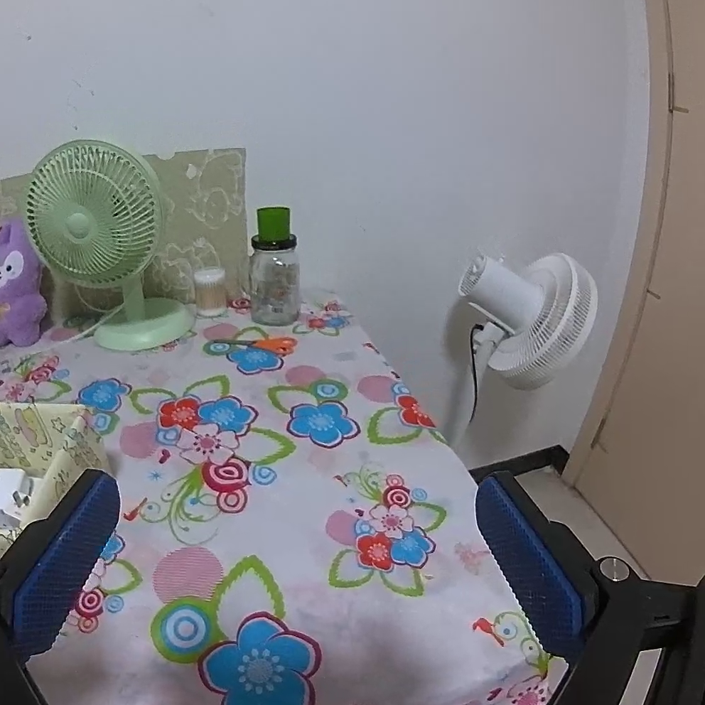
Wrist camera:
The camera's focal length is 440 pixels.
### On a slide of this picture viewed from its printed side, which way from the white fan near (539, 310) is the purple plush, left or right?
left

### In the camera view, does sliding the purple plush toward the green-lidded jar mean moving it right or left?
right

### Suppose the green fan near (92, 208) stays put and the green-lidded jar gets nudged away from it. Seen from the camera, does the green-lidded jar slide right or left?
right

